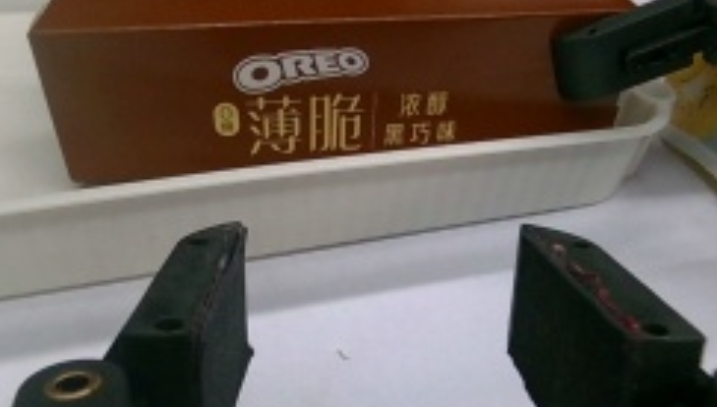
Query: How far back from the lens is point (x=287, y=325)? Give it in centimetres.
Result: 19.0 centimeters.
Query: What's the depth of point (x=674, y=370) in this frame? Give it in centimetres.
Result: 7.1 centimeters.
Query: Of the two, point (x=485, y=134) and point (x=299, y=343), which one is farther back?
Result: Point (x=485, y=134).
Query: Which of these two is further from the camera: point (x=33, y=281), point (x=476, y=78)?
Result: Point (x=476, y=78).
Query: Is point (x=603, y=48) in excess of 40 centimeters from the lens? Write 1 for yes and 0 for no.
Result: 0
